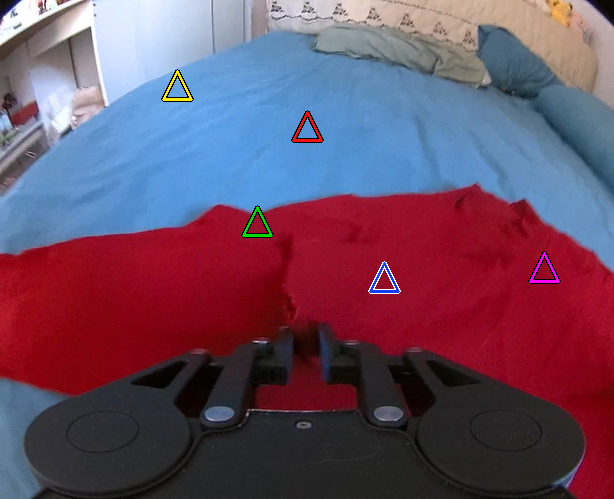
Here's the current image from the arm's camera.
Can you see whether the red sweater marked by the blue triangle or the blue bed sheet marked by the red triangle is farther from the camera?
the blue bed sheet
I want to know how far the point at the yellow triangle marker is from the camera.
44.4 centimetres
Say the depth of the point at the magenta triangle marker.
19.4 centimetres
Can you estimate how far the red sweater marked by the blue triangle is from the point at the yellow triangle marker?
54.9 centimetres
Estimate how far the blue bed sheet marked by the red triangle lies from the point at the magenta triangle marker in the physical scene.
32.3 centimetres
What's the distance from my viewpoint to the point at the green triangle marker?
21.7 centimetres
